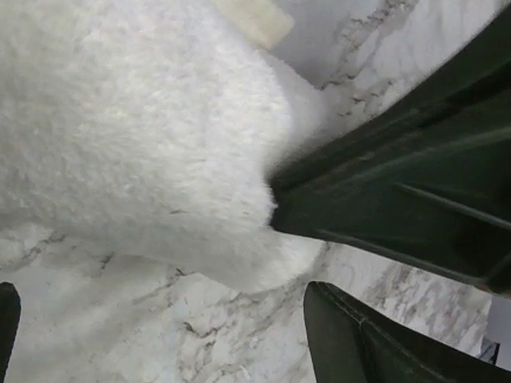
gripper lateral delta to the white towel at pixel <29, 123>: 0.025 m to the left
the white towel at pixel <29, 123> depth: 0.105 m
